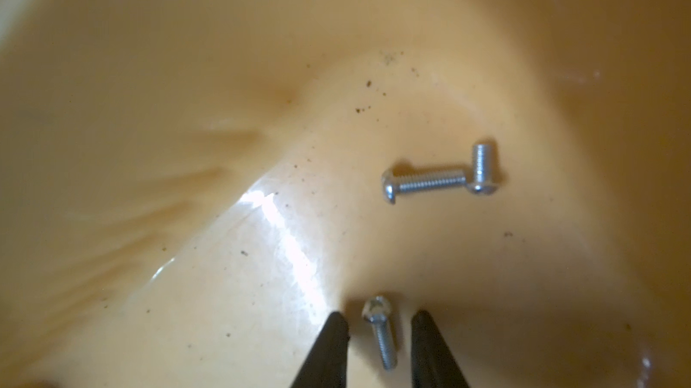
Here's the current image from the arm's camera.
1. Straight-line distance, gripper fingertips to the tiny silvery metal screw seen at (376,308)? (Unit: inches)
0.4
